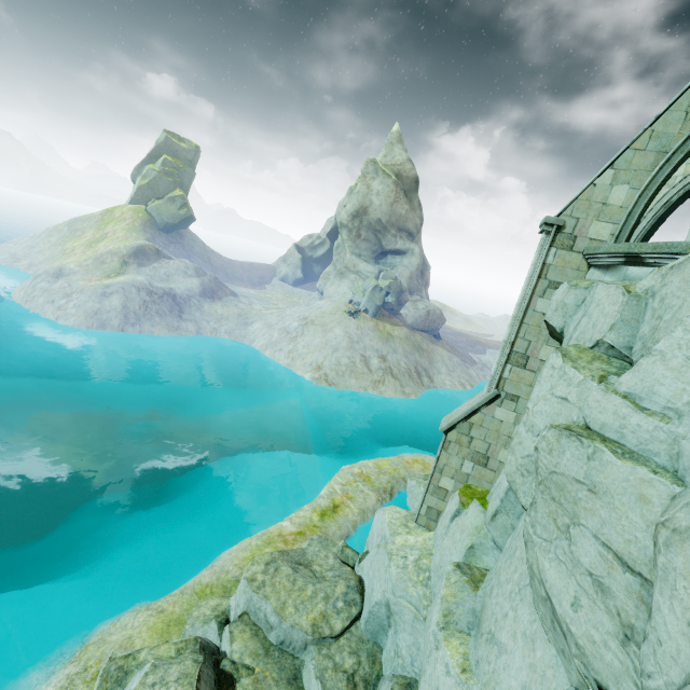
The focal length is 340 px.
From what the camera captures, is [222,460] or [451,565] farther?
[222,460]

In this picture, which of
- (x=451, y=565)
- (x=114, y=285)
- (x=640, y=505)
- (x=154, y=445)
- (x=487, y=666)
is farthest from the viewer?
(x=114, y=285)

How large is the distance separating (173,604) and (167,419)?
20864 millimetres

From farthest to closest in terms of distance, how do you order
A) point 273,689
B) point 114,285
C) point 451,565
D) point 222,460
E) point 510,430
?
point 114,285 > point 222,460 > point 510,430 > point 273,689 > point 451,565

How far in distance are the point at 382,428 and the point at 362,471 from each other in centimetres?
1272

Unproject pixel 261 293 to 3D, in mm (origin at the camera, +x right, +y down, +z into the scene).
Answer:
(-15258, -9352, 63000)

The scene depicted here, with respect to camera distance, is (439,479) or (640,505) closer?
(640,505)

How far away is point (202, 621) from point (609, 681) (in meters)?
12.1

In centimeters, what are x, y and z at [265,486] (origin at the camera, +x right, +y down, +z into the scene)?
(-478, 855, 2080)

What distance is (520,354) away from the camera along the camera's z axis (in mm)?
9695

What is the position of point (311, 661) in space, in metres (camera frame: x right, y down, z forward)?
(-0.81, 7.57, 8.25)

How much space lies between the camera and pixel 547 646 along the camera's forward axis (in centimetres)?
420

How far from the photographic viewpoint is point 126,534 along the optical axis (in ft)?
55.8

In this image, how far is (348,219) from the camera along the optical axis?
5197cm

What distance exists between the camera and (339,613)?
9039 mm

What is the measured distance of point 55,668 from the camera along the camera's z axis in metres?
10.4

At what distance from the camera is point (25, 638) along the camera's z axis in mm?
11039

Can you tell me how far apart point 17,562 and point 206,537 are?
8.78m

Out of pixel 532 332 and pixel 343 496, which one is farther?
pixel 343 496

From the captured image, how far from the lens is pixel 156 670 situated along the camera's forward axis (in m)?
7.13

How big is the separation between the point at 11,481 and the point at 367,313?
35.6 meters

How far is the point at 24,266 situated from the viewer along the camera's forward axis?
1982 inches

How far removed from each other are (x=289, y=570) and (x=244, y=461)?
1458 centimetres
